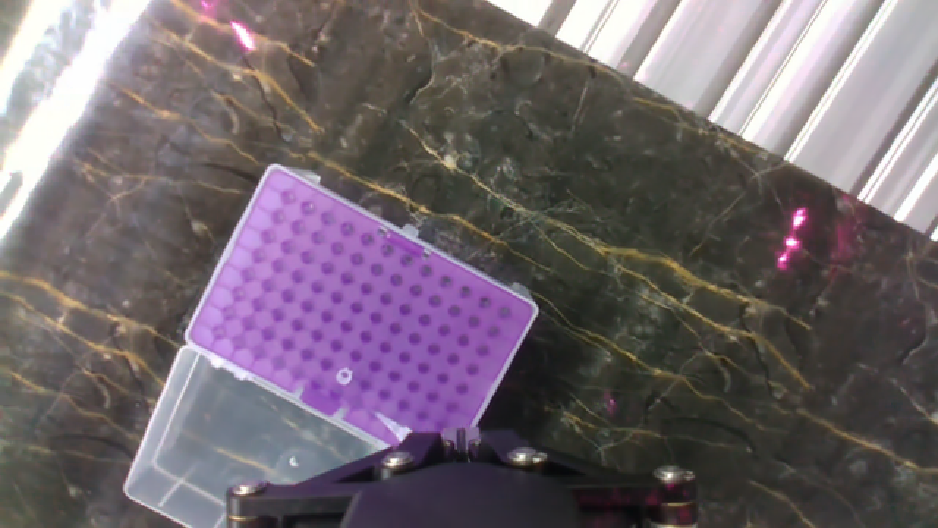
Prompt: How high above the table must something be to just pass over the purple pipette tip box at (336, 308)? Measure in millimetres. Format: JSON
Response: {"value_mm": 46}

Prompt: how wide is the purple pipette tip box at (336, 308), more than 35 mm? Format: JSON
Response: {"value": true}

